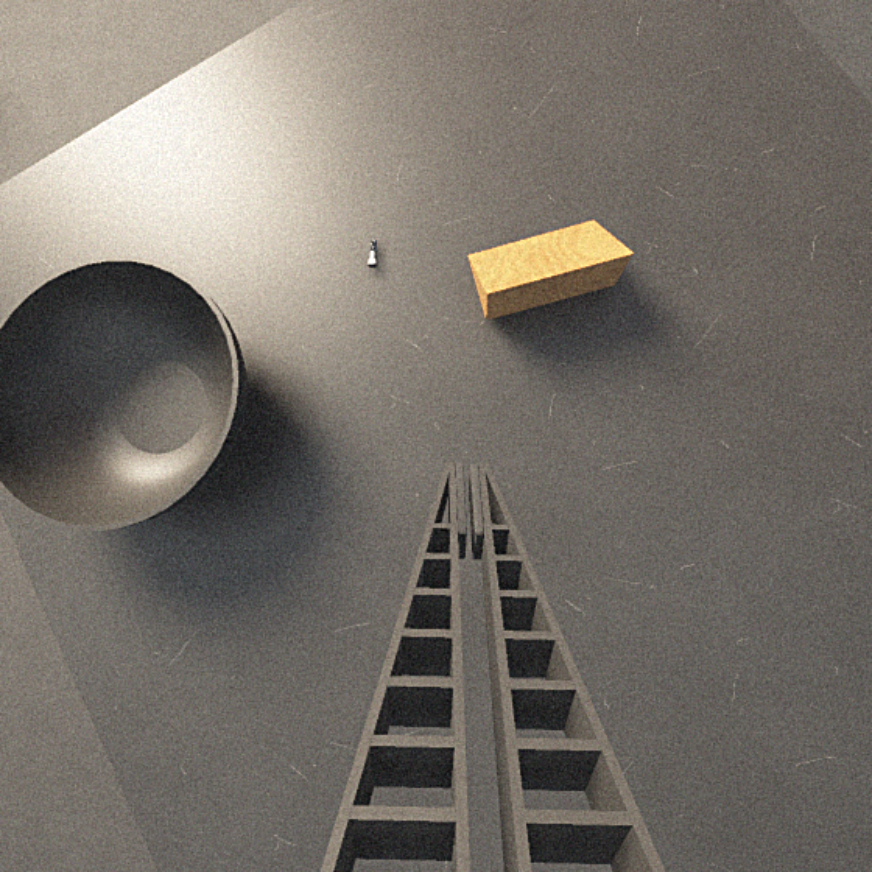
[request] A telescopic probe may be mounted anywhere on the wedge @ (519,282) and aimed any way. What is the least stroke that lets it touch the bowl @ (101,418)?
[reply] 147mm.
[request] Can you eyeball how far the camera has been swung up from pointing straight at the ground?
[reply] 9 deg.
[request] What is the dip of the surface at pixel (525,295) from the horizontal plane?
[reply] 90 deg.
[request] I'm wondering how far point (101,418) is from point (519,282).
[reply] 289mm.
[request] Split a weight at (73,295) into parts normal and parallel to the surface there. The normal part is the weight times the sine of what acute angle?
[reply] 18 deg.
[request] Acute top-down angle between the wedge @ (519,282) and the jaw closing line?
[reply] 16 deg.
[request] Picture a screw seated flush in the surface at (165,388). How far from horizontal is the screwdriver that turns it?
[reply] 90 deg.
